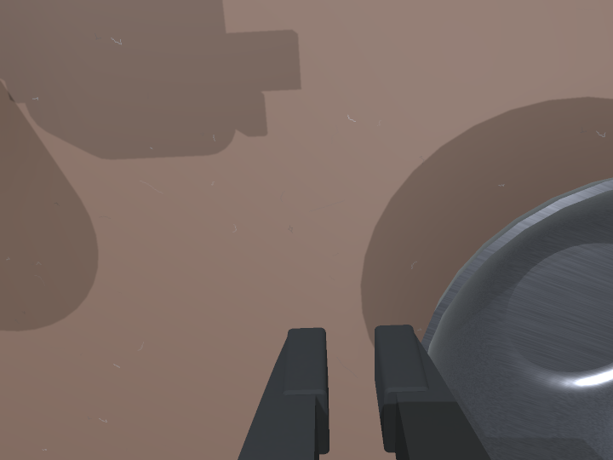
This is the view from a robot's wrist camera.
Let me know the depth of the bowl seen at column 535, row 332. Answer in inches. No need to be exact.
9 inches
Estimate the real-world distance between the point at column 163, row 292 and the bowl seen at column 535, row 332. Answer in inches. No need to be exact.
6 inches
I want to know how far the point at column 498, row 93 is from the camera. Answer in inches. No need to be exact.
7 inches
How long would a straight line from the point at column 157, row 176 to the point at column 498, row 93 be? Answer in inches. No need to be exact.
5 inches
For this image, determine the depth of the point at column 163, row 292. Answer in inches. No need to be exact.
9 inches
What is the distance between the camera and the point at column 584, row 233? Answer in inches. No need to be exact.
8 inches
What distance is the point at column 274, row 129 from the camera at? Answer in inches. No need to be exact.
8 inches
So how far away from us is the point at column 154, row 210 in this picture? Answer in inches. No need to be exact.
8 inches
